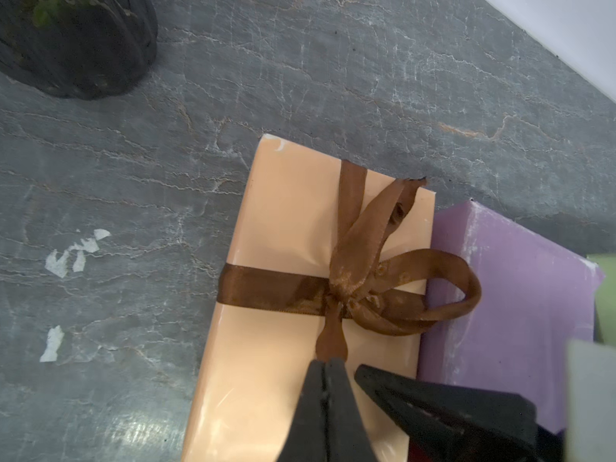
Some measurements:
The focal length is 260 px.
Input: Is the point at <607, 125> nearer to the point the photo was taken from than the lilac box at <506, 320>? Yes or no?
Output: No.
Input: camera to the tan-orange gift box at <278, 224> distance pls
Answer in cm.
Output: Maybe 14.5 centimetres.
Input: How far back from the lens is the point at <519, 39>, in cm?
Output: Depth: 32.9 centimetres.
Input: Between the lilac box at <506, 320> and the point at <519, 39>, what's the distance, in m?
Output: I'd say 0.370 metres.
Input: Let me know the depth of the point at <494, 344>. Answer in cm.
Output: Somewhere near 15.9 centimetres.
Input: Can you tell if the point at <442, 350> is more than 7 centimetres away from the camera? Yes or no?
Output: Yes.
